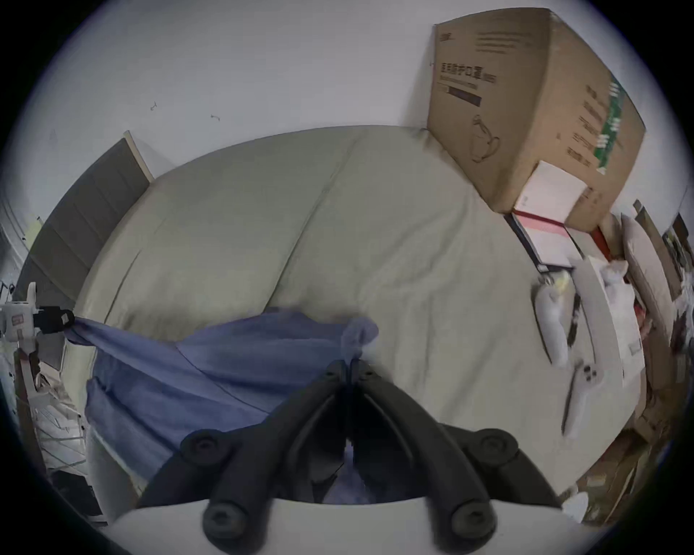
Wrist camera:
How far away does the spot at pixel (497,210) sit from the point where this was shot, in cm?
Approx. 37.1 centimetres.
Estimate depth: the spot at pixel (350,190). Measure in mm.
Approx. 409 millimetres.
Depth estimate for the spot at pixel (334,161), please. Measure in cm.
Approx. 49.5 centimetres.
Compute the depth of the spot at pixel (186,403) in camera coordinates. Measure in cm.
Approx. 16.5 centimetres.
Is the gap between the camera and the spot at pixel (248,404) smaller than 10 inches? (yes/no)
Yes.
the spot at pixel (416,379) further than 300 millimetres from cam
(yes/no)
No.
